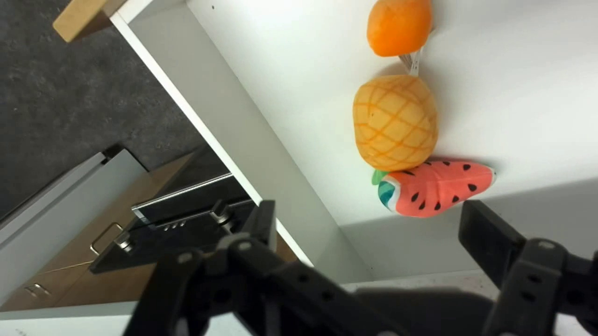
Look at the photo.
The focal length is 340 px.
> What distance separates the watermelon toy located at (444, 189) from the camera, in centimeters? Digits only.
34.8
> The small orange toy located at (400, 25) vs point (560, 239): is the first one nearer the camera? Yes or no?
yes
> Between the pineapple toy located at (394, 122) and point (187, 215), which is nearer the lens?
pineapple toy located at (394, 122)
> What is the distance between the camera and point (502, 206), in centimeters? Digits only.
40.3
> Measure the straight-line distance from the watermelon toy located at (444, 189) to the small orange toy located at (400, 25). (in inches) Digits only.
6.7
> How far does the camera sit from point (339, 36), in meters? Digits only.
0.341
